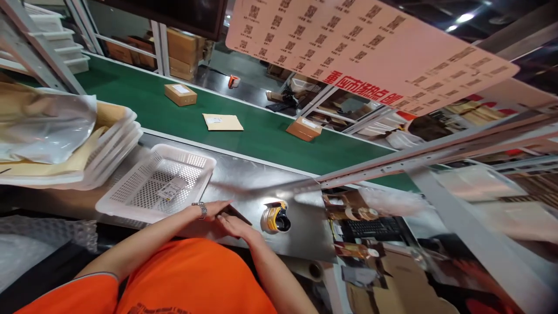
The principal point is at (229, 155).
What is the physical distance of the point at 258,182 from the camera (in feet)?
2.715

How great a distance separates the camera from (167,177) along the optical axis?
2.297 feet

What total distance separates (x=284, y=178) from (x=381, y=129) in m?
1.871

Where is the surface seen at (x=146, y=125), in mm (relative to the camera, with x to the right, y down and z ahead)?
(-625, -306, 1040)

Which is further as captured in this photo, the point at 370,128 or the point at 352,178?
the point at 370,128

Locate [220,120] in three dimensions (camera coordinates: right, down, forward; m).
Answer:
(-0.061, -0.348, 1.041)

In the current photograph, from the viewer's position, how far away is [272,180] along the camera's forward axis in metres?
0.870

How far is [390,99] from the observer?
0.373 metres

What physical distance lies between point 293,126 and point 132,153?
1236 millimetres

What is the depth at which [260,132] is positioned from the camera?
3.813ft

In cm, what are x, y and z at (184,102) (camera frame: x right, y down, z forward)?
(-34.0, -54.7, 106.7)

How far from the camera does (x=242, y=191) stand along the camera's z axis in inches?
30.37

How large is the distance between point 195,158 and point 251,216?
48.4 cm

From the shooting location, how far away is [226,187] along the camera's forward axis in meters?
0.756

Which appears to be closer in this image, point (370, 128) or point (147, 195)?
point (147, 195)

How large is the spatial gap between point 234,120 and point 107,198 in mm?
966

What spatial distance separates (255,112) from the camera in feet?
4.377

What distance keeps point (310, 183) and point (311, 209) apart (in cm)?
22.0

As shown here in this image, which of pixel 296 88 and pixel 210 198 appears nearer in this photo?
pixel 210 198

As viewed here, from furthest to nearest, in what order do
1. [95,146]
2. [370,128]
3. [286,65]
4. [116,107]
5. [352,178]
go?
[370,128] → [352,178] → [116,107] → [95,146] → [286,65]

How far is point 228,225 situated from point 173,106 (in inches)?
45.76

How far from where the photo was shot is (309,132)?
3.889ft

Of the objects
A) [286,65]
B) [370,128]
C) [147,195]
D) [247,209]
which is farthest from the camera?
[370,128]
